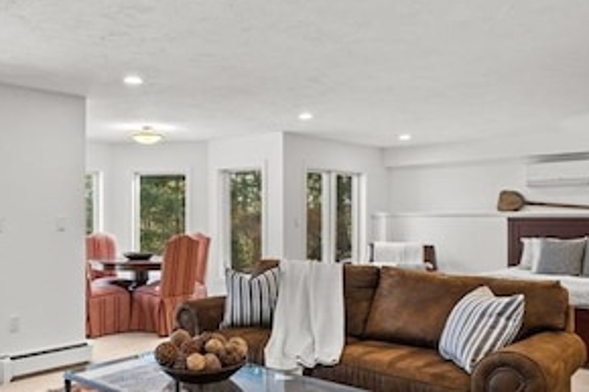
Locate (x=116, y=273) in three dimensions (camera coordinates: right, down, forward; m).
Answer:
(-2.13, 0.92, 6.83)

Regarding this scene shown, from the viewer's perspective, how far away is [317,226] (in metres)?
8.10

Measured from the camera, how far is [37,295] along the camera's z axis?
4.50m

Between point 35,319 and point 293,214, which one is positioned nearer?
point 35,319

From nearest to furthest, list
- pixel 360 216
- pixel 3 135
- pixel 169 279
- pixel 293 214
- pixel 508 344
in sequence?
1. pixel 508 344
2. pixel 3 135
3. pixel 169 279
4. pixel 293 214
5. pixel 360 216

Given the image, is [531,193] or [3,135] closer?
[3,135]

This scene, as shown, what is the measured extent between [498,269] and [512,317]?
191 inches

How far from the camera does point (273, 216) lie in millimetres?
7334

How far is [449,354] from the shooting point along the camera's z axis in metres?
3.14

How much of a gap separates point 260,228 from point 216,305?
3.68 m

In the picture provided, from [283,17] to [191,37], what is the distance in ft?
1.96

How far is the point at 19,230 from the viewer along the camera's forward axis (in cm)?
439

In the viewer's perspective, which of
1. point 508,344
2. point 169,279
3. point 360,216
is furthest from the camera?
point 360,216

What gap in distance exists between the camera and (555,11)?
3.15 meters

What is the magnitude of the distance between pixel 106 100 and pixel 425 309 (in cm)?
320

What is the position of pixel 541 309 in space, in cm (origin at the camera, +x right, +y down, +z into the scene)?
(131, 62, 339)

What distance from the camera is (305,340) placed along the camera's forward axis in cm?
350

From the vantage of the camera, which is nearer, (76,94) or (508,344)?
(508,344)

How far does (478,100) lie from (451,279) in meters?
2.21

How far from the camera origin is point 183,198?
27.0 feet

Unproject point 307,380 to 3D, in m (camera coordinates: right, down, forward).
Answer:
(0.05, 0.87, 2.79)

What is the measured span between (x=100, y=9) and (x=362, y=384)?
230 cm

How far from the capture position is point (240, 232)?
25.9ft
